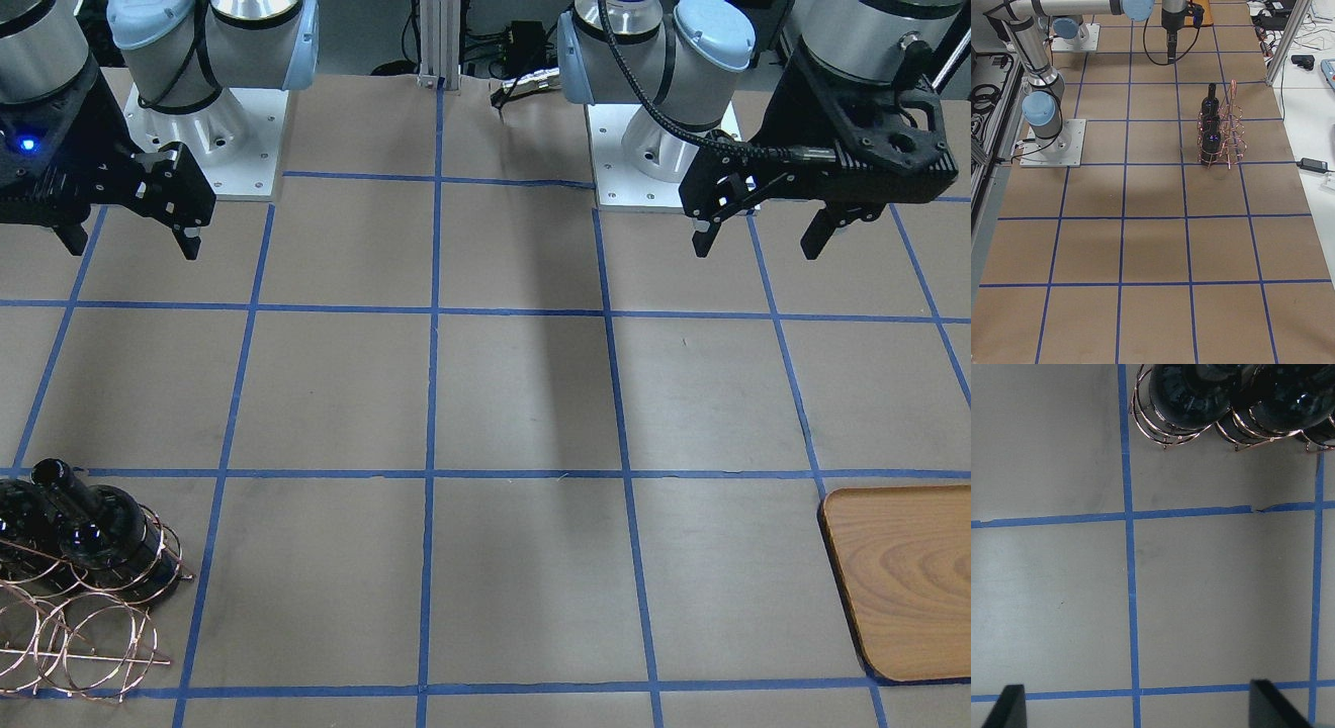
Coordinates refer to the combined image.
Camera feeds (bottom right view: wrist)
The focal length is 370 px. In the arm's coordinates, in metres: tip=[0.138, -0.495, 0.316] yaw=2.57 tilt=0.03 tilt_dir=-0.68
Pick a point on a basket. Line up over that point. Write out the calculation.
Basket: pixel (1157, 432)
Going straight down, the gripper lands at: (1125, 577)
Gap right in the picture ≈ 0.041 m
Gap up in the picture ≈ 0.180 m
Picture right, in the arm's axes = (cos(yaw), sin(yaw)) = (cos(2.57), sin(2.57)) = (-0.841, 0.541)
Picture up, in the arm's axes = (-sin(yaw), cos(yaw)) = (-0.541, -0.841)
Move = gap right × picture right + gap up × picture up = 0.041 × (-0.841, 0.541) + 0.180 × (-0.541, -0.841) = (-0.132, -0.129) m
Target = tip + move = (0.138, -0.495) + (-0.132, -0.129) = (0.006, -0.624) m
Length of the move = √((-0.132)² + (-0.129)²) = 0.185 m
Already lined up (within 0.02 m)? 0.185 ≥ 0.02, so no
